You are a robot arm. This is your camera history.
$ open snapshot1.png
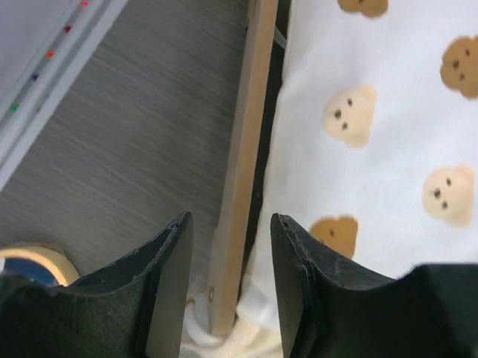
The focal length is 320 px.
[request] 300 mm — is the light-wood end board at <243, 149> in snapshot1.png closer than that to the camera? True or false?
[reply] true
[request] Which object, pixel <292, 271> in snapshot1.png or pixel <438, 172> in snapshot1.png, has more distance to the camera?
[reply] pixel <438, 172> in snapshot1.png
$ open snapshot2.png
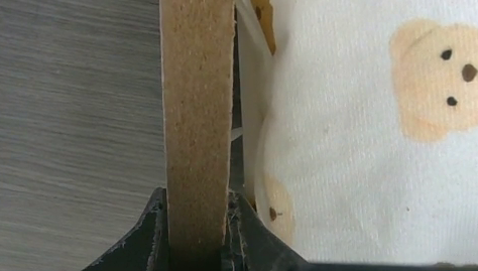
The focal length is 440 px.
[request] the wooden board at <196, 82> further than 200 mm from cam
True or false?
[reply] false
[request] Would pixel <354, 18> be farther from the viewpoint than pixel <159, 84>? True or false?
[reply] false
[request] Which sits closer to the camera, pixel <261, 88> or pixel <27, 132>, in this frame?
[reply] pixel <261, 88>
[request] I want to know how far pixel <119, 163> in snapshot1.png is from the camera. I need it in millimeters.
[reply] approximately 358 mm
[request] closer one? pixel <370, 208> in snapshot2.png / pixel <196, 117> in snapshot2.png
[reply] pixel <196, 117> in snapshot2.png
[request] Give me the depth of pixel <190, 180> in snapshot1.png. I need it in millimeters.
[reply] approximately 367 mm
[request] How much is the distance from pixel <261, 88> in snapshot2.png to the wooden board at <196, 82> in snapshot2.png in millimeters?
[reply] approximately 90 mm
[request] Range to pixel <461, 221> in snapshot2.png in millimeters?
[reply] approximately 150 mm
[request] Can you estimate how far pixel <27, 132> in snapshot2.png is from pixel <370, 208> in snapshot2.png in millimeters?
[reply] approximately 250 mm
